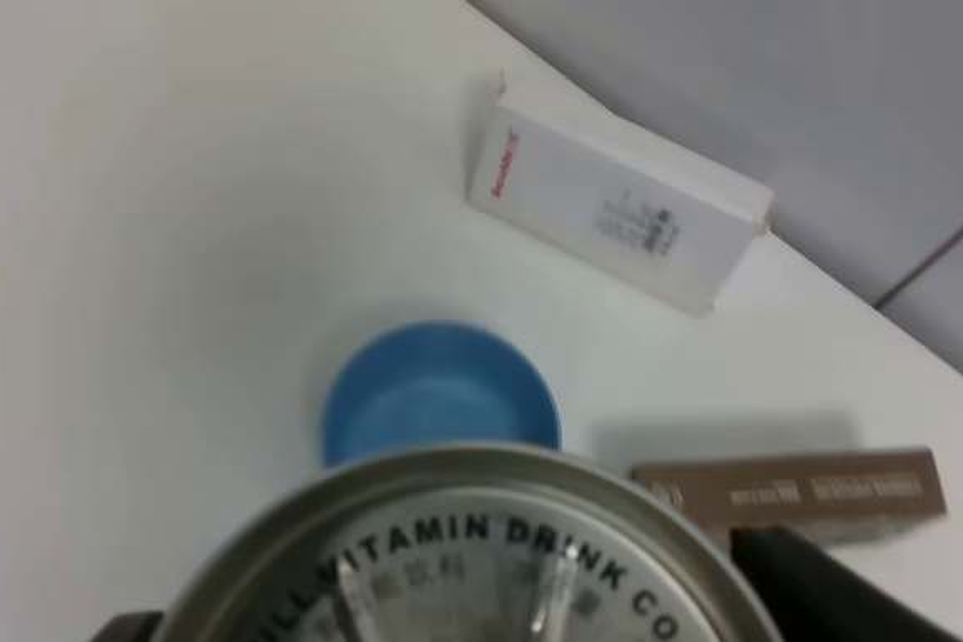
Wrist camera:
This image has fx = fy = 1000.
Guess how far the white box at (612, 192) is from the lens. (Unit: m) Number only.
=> 0.542
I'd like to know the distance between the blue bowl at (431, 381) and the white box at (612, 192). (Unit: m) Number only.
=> 0.142
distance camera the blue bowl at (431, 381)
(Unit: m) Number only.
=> 0.530
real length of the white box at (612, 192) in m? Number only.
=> 0.152
